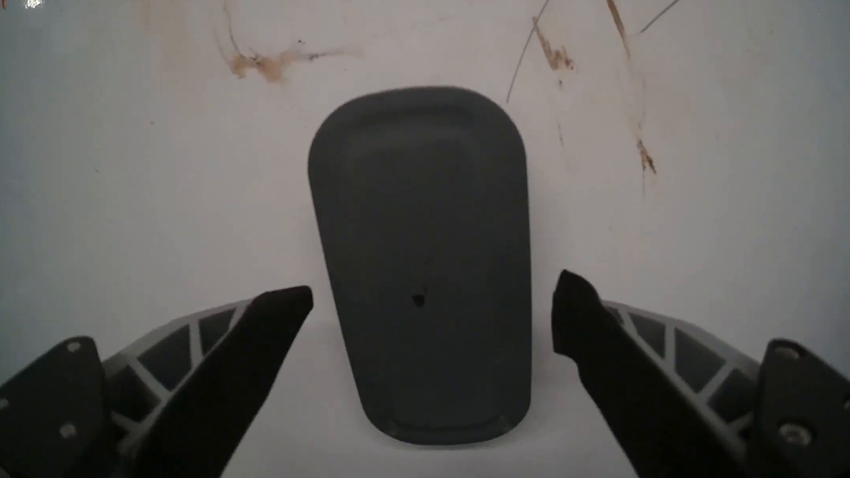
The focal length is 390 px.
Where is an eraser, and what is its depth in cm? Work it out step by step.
Location: (420, 266)
Endpoints: (328, 276), (530, 258)
Size in pixels = sqrt((530 - 328)^2 + (276 - 258)^2) = 203 px
True size: about 5.9 cm
Depth = focal length * true size / size in pixels = 390 * 5.9 / 203 = 11.3 cm
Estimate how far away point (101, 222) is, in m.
0.14
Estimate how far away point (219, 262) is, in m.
0.14
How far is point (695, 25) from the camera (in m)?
0.10
